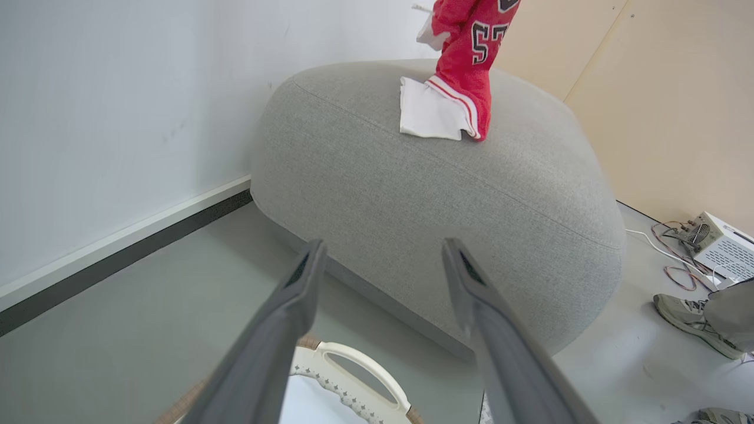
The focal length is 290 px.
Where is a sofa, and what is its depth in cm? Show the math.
Location: (412, 194)
Opposite edges: (284, 81), (611, 297)
Size in the image = sqrt((611 - 284)^2 + (297 - 81)^2) = 392 px
Actual size: about 52.5 cm
Distance from the camera = focal length * actual size / size in the image = 290 * 52.5 / 392 = 38.8 cm
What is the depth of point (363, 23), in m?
0.696
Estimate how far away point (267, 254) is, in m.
0.570
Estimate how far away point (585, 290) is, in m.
0.335
